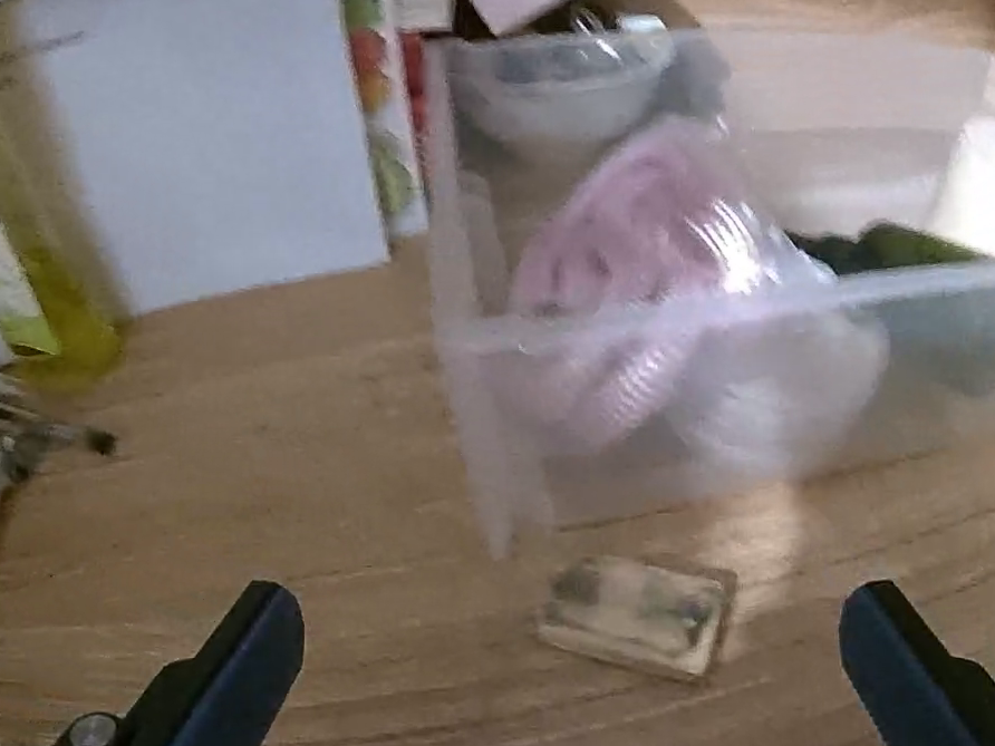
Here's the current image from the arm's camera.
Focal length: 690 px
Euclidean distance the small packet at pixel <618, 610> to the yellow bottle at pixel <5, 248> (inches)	8.9
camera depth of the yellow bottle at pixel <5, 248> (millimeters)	168
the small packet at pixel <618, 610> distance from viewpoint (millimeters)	152
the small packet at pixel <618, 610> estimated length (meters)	0.041
